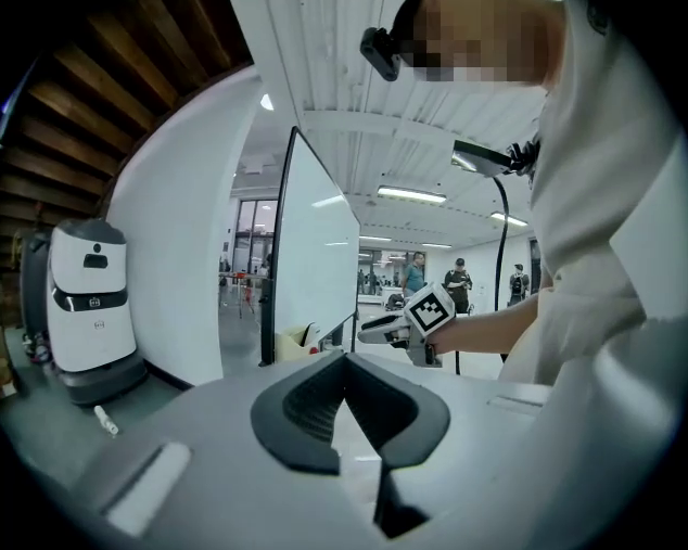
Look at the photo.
What depth does the camera see point <209, 344> at?
approx. 0.744 metres
which is nearer, point <204, 167> or point <453, 171>
point <204, 167>
Taking depth into account, what's the distance between point <209, 344> and point <453, 171>?
approx. 3.556 metres
Which is the closer of the two, point <474, 186> or point <333, 207>?
point <333, 207>
Say which is more distant from the camera: point <335, 191> or point <431, 191>.
point <431, 191>
Can you measure point <333, 207> to point <474, 186>?
approx. 3.086 metres
